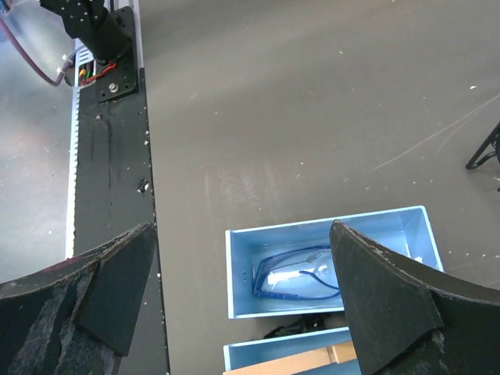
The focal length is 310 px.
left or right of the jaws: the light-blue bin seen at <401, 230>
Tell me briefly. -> Right, as far as I can tell.
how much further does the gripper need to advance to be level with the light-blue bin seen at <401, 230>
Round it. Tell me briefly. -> Looks like 0.08 m.
